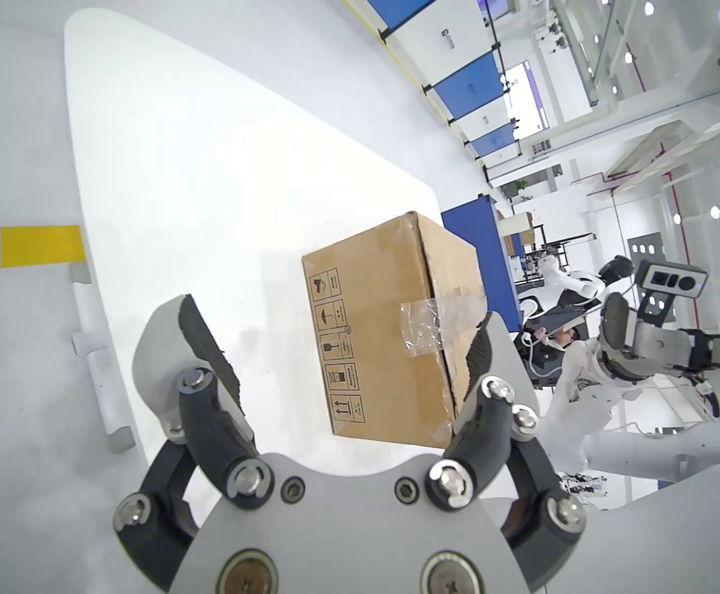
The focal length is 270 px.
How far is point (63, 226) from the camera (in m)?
0.178
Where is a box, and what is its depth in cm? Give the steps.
Pixel: (383, 392)
Opposite edges: (384, 223), (422, 445)
Size in the image = √((422 − 384)² + (445 − 223)²) = 225 px
Actual size ≈ 23.1 cm
Depth = focal length × actual size / size in the image = 270 × 23.1 / 225 = 27.7 cm
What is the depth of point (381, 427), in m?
0.297
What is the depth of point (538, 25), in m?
4.644
